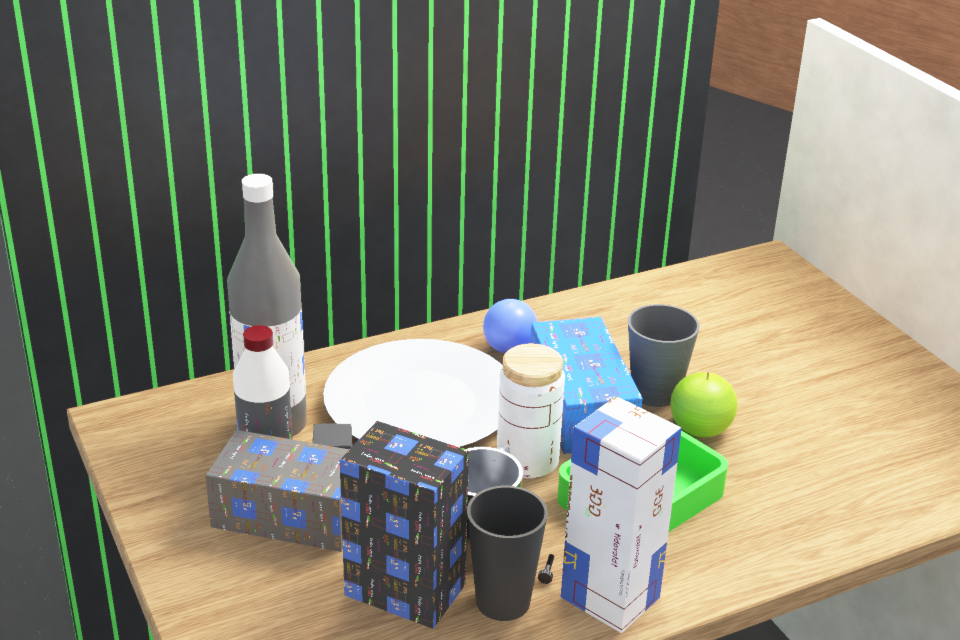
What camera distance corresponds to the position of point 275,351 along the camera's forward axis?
1.432m

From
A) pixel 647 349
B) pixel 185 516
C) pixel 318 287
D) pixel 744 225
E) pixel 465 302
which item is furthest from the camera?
pixel 744 225

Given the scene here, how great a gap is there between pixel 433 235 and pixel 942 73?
6.793ft

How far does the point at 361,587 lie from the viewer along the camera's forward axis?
4.310ft

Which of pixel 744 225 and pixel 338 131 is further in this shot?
pixel 744 225

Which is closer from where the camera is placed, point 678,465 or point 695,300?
point 678,465

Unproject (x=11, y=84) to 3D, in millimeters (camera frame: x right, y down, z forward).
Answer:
(-538, -270, 1597)

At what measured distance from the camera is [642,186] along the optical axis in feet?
6.890

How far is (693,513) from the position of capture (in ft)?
4.727

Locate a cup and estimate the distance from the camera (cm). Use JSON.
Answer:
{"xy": [505, 555], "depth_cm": 125.3}

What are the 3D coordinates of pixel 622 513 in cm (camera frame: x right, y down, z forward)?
(12.6, 17.1, 123.0)

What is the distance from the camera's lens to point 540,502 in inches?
50.50

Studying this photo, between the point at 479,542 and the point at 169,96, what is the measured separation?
744mm

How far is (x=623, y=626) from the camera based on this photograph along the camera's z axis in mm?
1295

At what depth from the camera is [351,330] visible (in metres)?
1.990

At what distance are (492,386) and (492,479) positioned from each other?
22.1 centimetres

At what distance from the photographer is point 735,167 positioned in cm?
356.5

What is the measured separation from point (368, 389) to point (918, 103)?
73.1 cm
